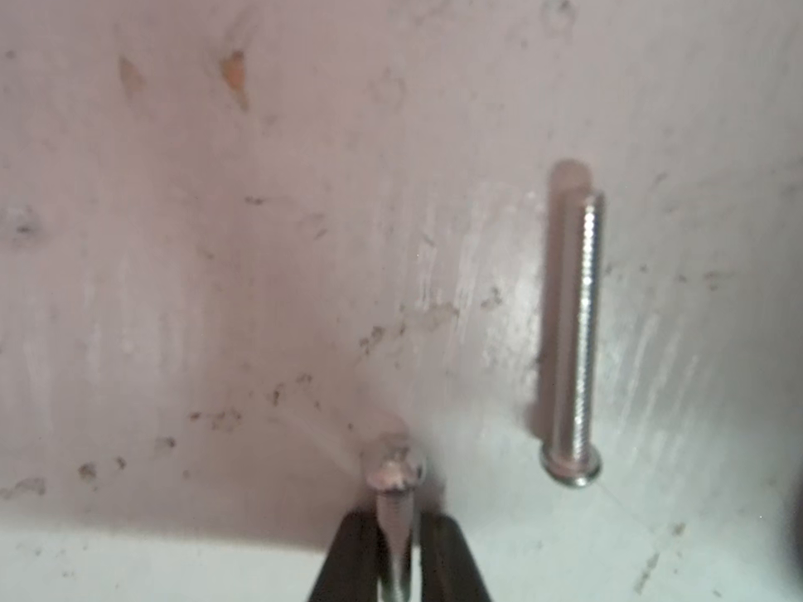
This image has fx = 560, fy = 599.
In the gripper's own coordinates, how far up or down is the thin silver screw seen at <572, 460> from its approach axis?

1.5 centimeters up

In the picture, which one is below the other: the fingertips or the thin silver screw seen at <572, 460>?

the fingertips

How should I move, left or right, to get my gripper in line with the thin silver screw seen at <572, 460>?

right

